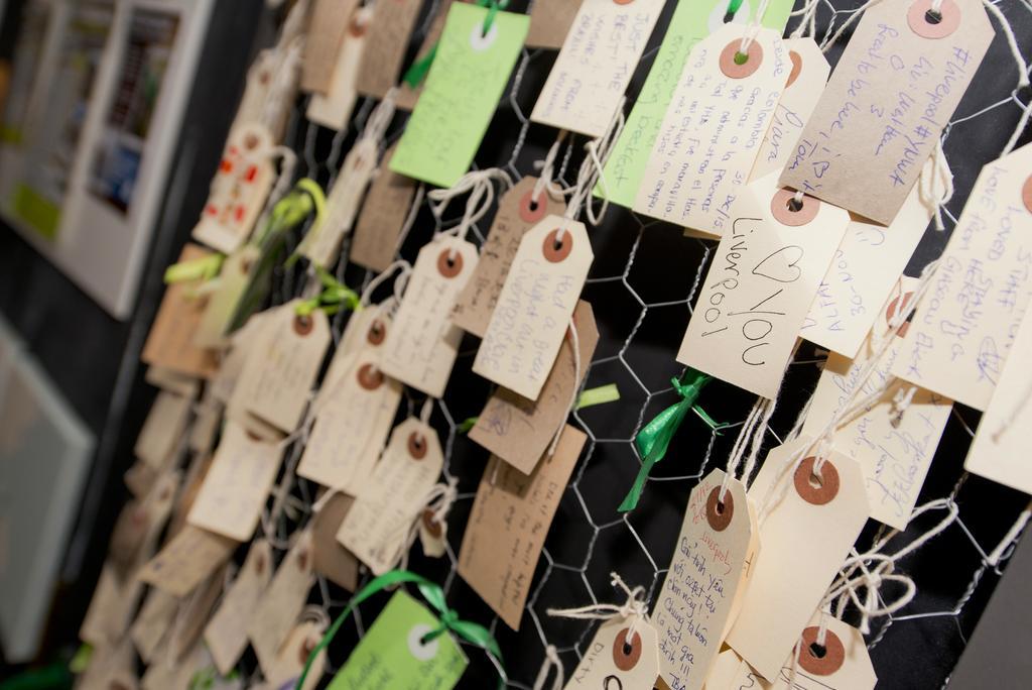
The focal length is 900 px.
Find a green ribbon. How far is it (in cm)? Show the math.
Location: (664, 431)
Edges: (619, 510), (698, 372)
Size in pixels = sqrt((698 - 619)^2 + (510 - 372)^2) = 159 px
Real size ≈ 7.6 cm
Depth = focal length * real size / size in pixels = 900 * 7.6 / 159 = 43.0 cm
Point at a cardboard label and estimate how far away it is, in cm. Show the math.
Location: (796, 555)
Edges: (761, 675), (828, 454)
Size in pixels = sqrt((828 - 761)^2 + (675 - 454)^2) = 231 px
Real size ≈ 10.1 cm
Depth = focal length * real size / size in pixels = 900 * 10.1 / 231 = 39.4 cm
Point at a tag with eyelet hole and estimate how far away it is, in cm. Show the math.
Location: (882, 422)
Edges: (894, 290), (898, 529)
Size in pixels = sqrt((898 - 894)^2 + (529 - 290)^2) = 239 px
Real size ≈ 10.3 cm
Depth = focal length * real size / size in pixels = 900 * 10.3 / 239 = 38.8 cm
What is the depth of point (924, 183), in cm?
39.4
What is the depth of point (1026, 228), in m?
0.363
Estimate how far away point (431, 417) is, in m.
0.594
